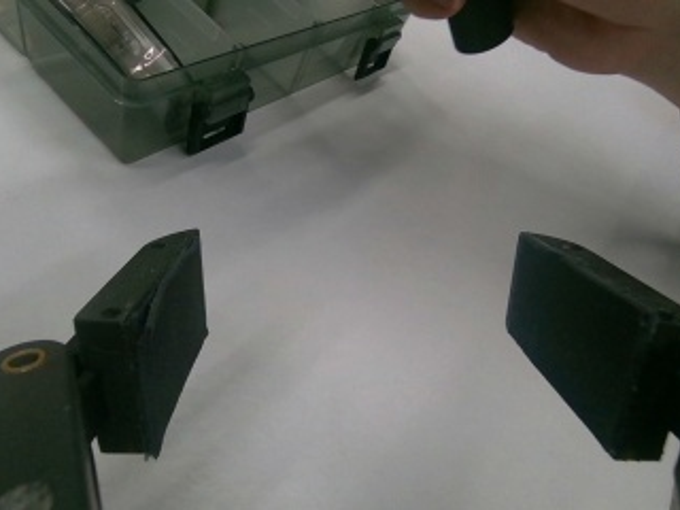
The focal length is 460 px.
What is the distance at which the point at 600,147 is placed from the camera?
1.102 ft

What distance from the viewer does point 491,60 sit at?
13.59 inches

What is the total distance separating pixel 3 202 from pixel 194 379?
86 millimetres

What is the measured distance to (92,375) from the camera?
0.204 feet

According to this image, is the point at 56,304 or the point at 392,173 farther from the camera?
the point at 392,173

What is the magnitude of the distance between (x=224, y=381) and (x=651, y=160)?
1.184 ft

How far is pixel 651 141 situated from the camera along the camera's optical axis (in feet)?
1.24

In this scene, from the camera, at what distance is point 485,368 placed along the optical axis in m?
0.19

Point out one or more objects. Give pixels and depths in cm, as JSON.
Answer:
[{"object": "box", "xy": [179, 64], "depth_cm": 15.7}]

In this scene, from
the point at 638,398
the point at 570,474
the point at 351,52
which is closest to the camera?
the point at 638,398

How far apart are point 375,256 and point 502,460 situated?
0.09 m

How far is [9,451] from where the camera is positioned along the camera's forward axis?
0.146ft

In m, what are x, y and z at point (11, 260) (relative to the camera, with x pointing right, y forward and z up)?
(-0.102, 0.136, -0.002)

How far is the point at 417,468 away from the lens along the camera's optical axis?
0.15 metres

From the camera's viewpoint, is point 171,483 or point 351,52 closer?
point 171,483

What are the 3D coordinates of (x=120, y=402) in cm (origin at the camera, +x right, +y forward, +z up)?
(-3.2, 6.5, -2.1)

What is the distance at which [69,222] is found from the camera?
150 mm

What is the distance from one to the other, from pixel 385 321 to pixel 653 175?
0.906ft
